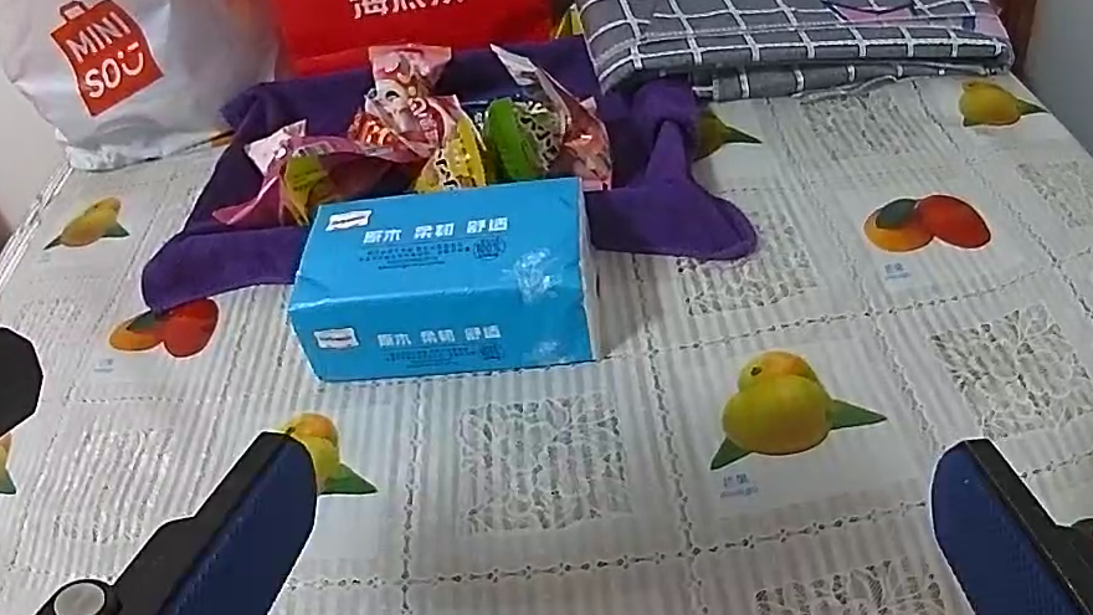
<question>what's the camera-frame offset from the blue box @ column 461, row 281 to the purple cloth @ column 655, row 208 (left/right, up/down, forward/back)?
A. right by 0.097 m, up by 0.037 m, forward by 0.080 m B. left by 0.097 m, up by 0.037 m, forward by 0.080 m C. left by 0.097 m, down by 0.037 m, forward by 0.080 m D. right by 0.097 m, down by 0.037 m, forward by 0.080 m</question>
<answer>A</answer>
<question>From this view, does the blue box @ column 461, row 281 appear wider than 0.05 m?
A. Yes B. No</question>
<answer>A</answer>
